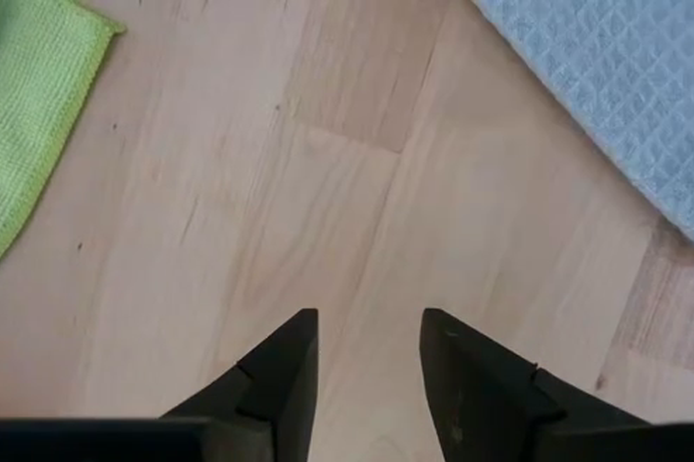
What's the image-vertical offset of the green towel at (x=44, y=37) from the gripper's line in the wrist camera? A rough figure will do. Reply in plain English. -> Should be 75mm up.
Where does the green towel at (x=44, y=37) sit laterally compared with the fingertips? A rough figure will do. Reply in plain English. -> Close to 113mm to the left.
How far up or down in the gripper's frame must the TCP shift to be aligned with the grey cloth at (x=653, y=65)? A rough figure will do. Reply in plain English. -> The gripper should go 65mm up.
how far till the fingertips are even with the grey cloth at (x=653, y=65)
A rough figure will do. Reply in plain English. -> 73mm.
